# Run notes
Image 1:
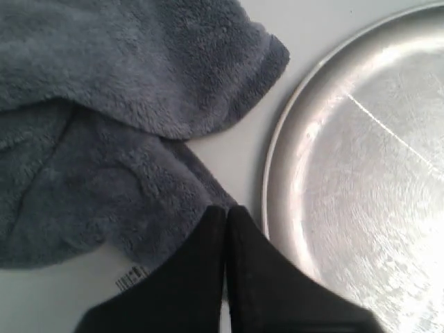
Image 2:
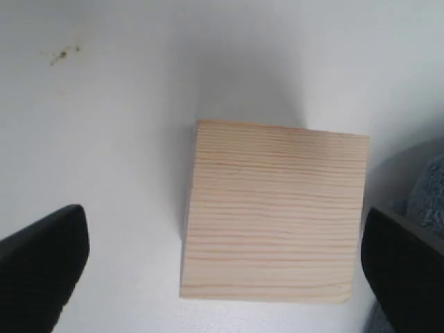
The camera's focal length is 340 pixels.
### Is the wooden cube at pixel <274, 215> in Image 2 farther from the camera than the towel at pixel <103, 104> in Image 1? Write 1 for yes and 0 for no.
0

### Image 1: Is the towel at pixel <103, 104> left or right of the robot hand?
left

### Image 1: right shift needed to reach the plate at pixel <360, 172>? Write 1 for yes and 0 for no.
1

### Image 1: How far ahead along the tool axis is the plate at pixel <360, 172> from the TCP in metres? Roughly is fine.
0.10 m

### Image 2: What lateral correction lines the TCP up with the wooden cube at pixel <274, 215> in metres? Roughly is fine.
right 0.02 m

